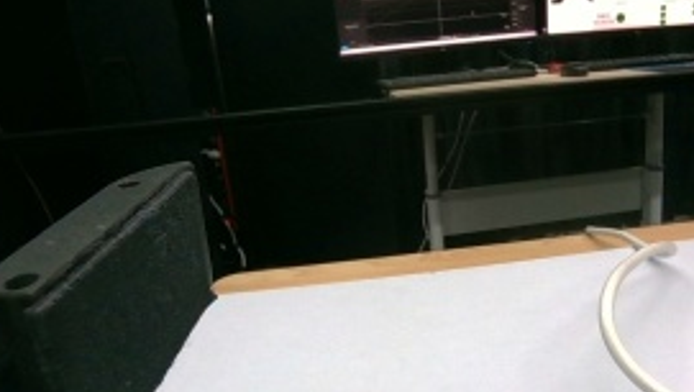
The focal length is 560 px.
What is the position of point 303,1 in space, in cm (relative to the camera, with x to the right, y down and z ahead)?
(-14.1, -67.1, 197.2)

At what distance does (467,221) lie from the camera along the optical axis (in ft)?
6.44

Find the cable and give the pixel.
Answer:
[638, 375]

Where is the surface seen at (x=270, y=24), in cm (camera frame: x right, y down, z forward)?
(-26.5, -61.4, 206.5)

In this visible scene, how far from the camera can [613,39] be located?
2051mm

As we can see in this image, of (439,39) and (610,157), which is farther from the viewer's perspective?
(610,157)

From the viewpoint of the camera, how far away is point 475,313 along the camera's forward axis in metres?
0.38

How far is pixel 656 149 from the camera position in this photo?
1.78 m

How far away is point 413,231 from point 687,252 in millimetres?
1786

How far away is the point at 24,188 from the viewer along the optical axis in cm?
135.6

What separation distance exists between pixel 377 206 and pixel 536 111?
0.80 m

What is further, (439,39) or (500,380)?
(439,39)

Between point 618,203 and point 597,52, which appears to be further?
point 597,52

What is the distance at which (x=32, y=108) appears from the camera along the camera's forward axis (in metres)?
1.30

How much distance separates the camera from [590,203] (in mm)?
1910

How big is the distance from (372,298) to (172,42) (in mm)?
1283

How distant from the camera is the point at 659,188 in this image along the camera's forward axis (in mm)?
1814

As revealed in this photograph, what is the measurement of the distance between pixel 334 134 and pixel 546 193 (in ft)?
2.63
